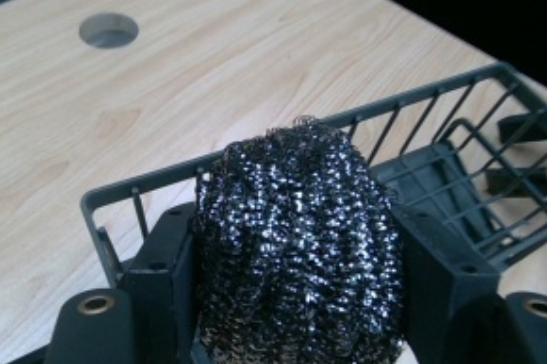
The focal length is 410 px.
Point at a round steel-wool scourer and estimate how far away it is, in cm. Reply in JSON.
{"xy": [300, 291], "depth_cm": 7.9}
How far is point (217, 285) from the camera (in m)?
0.084
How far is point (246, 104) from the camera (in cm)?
32.7
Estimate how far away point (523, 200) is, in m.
0.314
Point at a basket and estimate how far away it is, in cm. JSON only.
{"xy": [530, 187], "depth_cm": 25.2}
